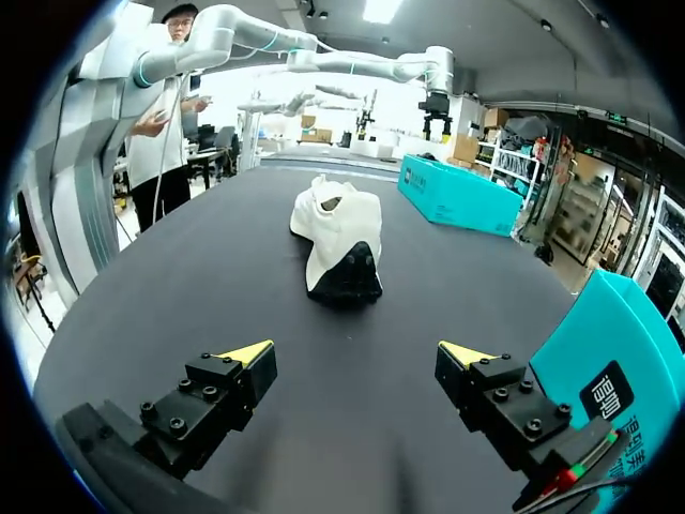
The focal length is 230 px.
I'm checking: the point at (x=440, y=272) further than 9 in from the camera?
Yes.

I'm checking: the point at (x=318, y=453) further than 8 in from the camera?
No.

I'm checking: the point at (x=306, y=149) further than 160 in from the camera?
No.

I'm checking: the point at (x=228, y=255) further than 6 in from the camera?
Yes.

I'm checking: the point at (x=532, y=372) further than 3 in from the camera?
Yes.

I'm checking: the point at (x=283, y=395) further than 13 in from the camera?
No.

